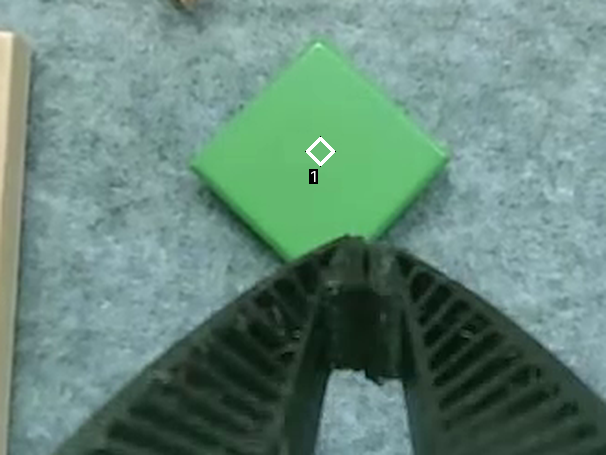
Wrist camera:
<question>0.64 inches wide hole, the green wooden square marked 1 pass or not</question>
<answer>No</answer>
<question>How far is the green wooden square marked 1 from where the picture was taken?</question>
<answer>Around 6.2 inches</answer>
